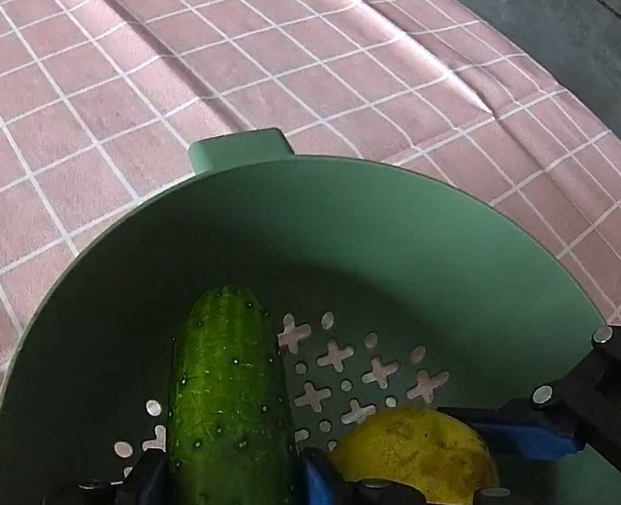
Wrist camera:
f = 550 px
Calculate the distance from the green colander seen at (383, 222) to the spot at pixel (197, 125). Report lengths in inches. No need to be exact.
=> 6 inches.
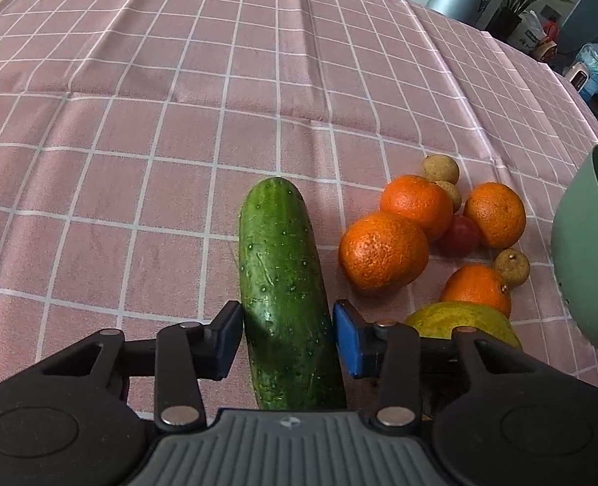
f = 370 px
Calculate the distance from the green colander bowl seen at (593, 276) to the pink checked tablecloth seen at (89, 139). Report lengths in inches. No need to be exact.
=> 14 inches.
